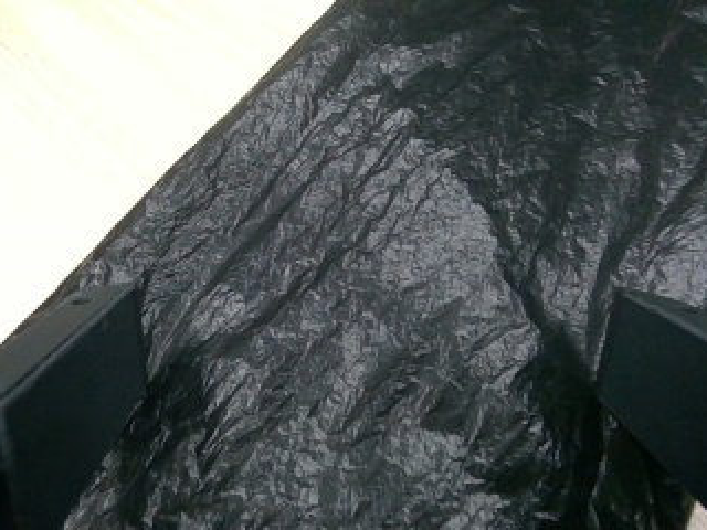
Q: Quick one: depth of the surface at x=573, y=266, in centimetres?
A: Roughly 11.2 cm from the viewpoint.
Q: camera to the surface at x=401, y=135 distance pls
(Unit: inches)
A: About 4.9 in from the camera.
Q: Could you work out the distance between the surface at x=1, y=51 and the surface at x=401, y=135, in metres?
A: That's roughly 0.120 m.
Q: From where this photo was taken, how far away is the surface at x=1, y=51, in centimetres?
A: 13.3 cm or so.
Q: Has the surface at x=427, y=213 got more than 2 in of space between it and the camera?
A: Yes
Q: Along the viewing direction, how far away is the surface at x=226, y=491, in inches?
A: About 3.5 in from the camera.
